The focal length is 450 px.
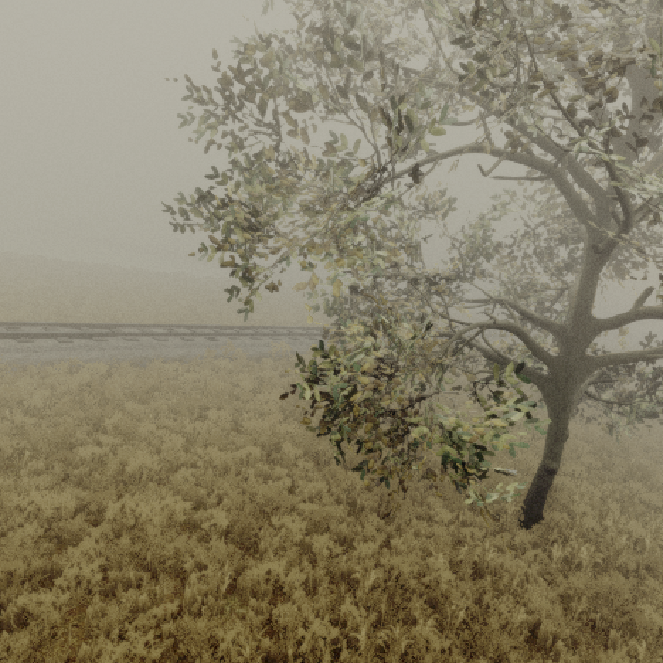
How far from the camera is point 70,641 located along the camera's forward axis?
18.3 ft

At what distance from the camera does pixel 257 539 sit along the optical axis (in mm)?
7647

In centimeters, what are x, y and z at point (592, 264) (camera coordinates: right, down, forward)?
(516, -131, 852)

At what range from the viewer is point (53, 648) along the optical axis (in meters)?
5.63

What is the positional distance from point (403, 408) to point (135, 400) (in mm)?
8696

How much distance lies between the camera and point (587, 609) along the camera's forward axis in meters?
6.74

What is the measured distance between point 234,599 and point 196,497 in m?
2.35

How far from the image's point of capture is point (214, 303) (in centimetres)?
3189

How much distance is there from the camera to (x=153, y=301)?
28.6m

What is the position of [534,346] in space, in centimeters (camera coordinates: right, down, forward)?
(409, 31, 873)

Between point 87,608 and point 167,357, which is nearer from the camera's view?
point 87,608

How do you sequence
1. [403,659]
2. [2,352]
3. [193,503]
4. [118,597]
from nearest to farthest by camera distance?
[403,659] < [118,597] < [193,503] < [2,352]

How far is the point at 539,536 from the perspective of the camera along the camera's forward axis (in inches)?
354

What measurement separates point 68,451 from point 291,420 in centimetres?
538

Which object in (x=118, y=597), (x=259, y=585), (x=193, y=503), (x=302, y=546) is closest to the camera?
(x=118, y=597)

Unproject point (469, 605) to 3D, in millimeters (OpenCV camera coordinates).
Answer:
(2110, 4152, 6624)

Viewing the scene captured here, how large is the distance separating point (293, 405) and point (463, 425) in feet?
29.9

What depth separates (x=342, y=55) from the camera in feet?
21.9

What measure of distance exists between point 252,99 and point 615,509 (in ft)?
36.1

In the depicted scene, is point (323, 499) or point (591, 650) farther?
point (323, 499)

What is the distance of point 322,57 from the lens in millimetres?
7026

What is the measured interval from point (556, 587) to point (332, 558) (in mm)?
3764
